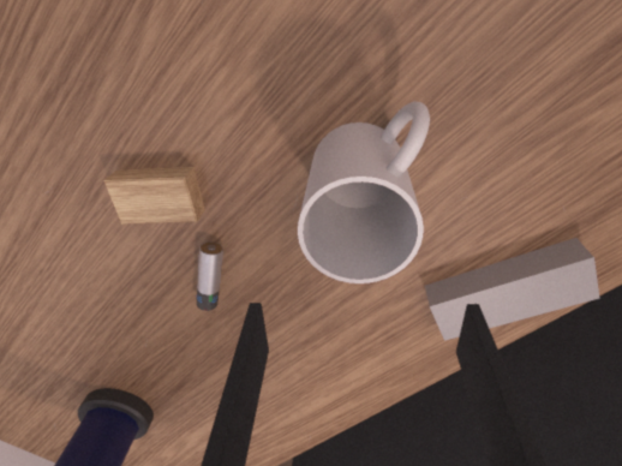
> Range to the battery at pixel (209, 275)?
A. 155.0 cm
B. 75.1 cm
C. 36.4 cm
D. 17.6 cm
C
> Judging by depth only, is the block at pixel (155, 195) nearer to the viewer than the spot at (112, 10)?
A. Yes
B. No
B
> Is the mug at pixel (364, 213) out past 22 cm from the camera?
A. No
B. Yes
B
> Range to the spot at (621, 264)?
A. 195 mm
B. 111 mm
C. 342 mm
C
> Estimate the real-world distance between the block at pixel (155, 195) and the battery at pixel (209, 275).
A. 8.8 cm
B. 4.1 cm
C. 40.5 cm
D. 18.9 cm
A
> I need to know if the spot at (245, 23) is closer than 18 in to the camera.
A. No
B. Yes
B
